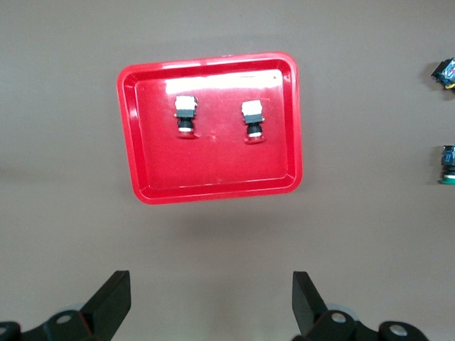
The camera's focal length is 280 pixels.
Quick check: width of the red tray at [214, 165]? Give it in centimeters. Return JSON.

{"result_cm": 32.8}

